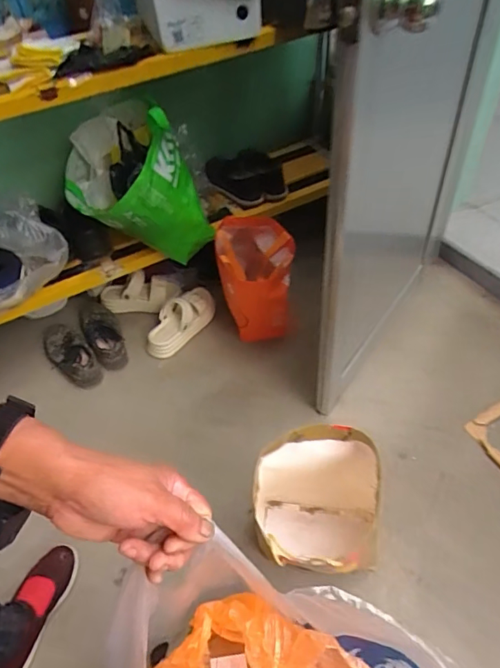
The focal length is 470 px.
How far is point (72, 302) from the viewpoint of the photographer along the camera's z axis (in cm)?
141.7

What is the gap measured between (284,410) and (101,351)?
51.2 centimetres

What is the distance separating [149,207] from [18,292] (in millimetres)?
361

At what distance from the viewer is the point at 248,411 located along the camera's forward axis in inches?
47.36

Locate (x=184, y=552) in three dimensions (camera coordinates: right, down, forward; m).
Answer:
(-0.047, 0.155, 0.337)

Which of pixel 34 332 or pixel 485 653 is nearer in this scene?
pixel 485 653

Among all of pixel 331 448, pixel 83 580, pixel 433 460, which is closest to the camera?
pixel 331 448

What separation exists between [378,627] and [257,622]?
0.144m

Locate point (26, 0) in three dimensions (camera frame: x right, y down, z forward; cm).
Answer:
(-50.4, -75.2, 106.7)

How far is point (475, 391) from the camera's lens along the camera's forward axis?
1.164m

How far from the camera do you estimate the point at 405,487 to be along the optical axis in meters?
1.018

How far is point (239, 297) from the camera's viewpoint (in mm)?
1137

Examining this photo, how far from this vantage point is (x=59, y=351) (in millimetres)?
1287

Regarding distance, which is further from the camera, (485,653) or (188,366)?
(188,366)

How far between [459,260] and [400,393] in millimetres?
469

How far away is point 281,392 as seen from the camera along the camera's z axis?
119.0 centimetres

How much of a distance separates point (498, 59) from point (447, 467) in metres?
0.981

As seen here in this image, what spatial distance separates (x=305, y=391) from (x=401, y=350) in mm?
286

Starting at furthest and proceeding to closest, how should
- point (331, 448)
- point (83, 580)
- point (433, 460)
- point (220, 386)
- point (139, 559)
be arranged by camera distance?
point (220, 386)
point (433, 460)
point (83, 580)
point (331, 448)
point (139, 559)

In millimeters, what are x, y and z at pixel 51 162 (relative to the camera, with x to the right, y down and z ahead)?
(-477, -410, 1135)

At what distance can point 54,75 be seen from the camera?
0.861 metres

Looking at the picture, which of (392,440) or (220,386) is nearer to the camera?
(392,440)

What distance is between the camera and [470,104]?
1186 millimetres
